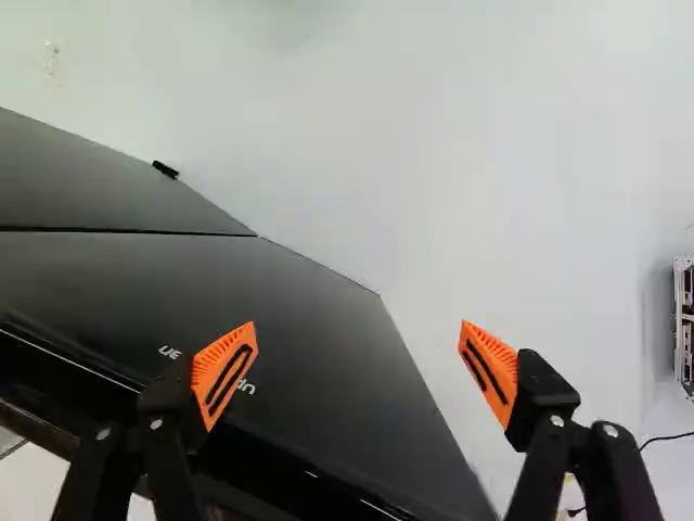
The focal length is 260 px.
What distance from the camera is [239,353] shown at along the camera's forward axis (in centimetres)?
16.0

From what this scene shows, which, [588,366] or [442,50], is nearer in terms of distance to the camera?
[442,50]

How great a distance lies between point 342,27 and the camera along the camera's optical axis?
0.83 metres

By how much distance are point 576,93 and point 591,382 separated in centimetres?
106.0

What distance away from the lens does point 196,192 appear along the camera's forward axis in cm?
87.2

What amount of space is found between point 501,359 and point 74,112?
54.15 inches

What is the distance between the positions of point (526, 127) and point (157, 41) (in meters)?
1.26

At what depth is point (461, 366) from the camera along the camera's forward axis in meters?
0.97

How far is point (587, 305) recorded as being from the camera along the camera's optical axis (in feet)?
3.12

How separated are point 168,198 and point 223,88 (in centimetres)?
48.5

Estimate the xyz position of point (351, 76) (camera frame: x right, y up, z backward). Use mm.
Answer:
(-16, 639, -847)

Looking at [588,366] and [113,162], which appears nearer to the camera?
[113,162]

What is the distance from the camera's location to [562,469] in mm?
87

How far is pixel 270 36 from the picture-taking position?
826 mm

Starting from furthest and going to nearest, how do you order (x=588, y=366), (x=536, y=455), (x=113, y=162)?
(x=588, y=366), (x=113, y=162), (x=536, y=455)

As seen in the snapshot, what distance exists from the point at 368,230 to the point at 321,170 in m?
0.26

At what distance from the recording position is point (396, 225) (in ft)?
2.96

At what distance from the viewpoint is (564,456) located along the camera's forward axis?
0.300ft

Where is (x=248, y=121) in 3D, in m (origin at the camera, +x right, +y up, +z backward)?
(-0.358, 0.497, -0.855)

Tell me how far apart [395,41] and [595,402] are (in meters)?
1.51

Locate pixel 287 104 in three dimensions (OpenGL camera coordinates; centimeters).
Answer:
(-22.7, 55.0, -85.3)

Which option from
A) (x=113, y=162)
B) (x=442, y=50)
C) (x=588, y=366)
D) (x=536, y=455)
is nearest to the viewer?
(x=536, y=455)

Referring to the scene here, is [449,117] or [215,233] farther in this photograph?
[449,117]
